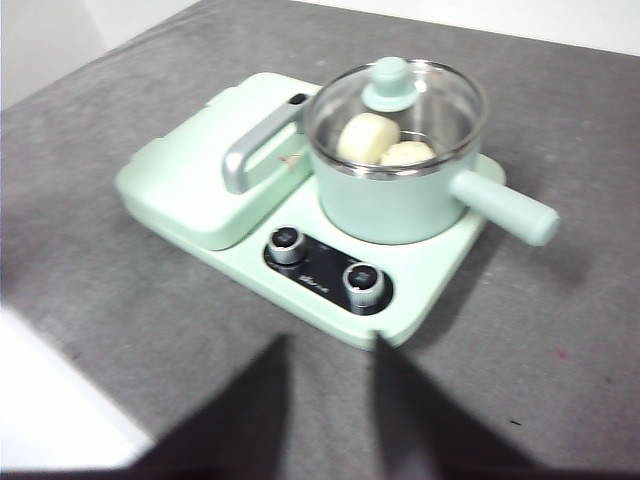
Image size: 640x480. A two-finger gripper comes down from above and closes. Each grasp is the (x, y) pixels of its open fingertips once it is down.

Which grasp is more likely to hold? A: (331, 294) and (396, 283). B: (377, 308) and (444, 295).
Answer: A

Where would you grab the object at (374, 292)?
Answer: [[332, 290], [396, 285]]

